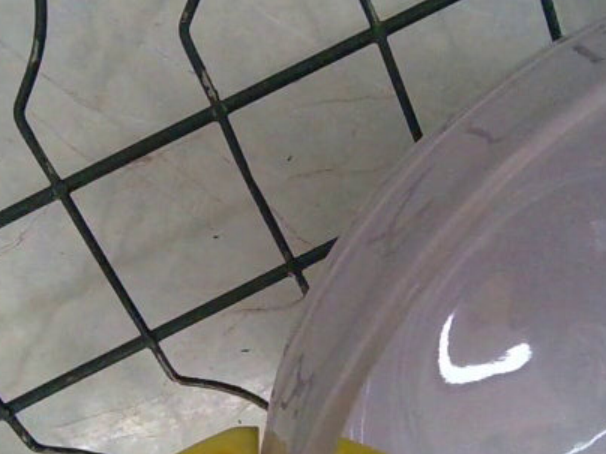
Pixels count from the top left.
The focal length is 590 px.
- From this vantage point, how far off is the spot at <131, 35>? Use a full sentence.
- Looking through the camera, the spot at <131, 35> is about 132 millimeters away.
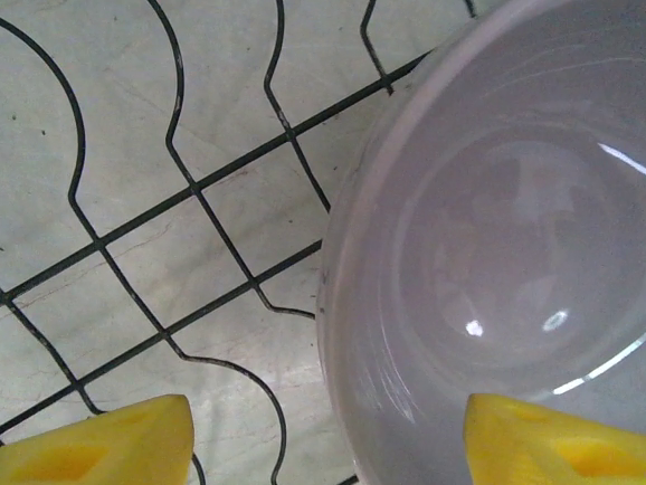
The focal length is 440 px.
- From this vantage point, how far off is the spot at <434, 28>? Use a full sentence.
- Looking through the camera, the spot at <434, 28> is about 163 millimeters away.
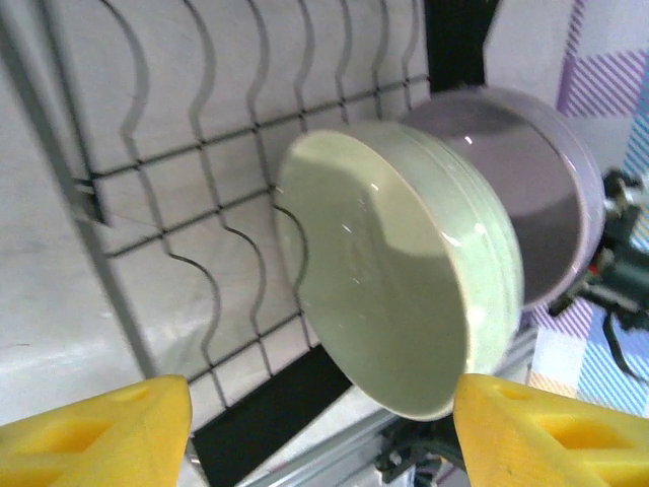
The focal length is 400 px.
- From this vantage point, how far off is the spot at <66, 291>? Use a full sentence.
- Looking through the camera, the spot at <66, 291> is about 202 millimeters away.
